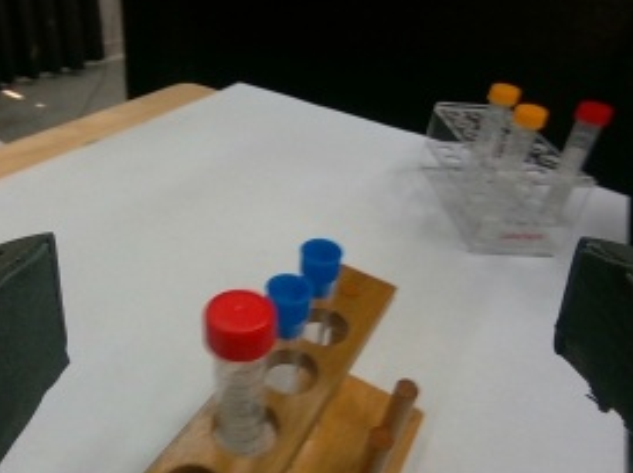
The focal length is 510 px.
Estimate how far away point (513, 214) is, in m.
0.410
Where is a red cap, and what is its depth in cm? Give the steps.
Pixel: (239, 311)
Edges: (239, 290), (239, 360)
Size in the image = 360 - 290 = 70 px
Real size ≈ 2.1 cm
Depth = focal length · real size / size in the image = 510 · 2.1 / 70 = 15.3 cm
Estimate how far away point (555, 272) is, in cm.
40.9
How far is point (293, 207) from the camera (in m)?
0.457
